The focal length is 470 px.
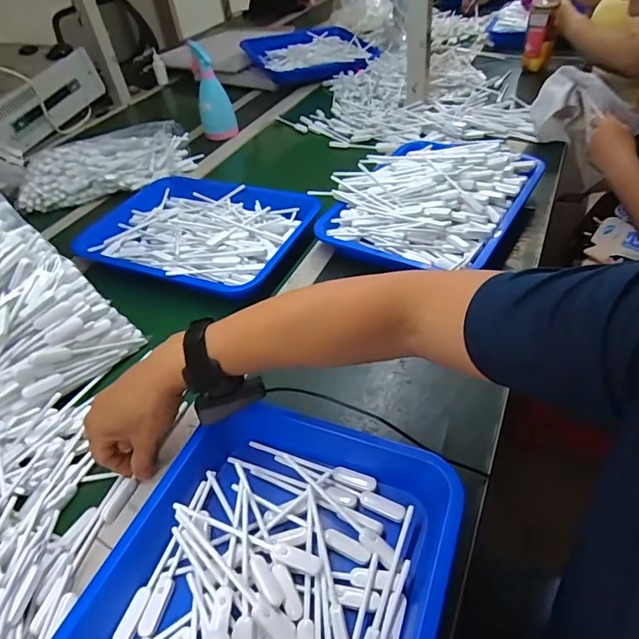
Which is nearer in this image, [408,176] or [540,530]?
[540,530]

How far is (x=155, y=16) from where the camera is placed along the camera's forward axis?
2397mm

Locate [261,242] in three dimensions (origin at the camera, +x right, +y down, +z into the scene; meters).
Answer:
(-0.092, -0.120, 0.733)

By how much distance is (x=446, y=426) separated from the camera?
515 millimetres

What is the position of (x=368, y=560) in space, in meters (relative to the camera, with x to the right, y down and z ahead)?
(0.043, 0.209, 0.402)

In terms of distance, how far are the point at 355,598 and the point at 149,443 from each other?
0.773ft

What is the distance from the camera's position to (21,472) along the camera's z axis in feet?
1.616

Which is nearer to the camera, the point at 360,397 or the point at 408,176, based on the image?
the point at 360,397

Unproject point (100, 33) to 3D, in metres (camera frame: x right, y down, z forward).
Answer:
(-0.592, -0.773, 1.268)

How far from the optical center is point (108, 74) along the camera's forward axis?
135.1 cm

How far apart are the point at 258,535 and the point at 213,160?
0.851 metres

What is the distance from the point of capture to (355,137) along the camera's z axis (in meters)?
1.064

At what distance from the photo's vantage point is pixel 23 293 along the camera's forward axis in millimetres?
528

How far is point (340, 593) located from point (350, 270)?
1.503 ft

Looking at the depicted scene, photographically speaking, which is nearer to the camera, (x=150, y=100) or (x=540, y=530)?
(x=540, y=530)

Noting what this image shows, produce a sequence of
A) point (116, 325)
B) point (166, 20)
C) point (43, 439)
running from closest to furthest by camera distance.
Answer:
point (43, 439), point (116, 325), point (166, 20)

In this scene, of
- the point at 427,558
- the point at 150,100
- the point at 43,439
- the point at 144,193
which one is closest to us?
the point at 427,558

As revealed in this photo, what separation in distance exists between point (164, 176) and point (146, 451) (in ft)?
2.168

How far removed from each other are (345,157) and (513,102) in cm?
43.3

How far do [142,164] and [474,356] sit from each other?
845 millimetres

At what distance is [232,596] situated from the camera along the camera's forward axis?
0.381 metres

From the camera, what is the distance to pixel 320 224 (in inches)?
28.71

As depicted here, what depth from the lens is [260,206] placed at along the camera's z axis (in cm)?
83.2
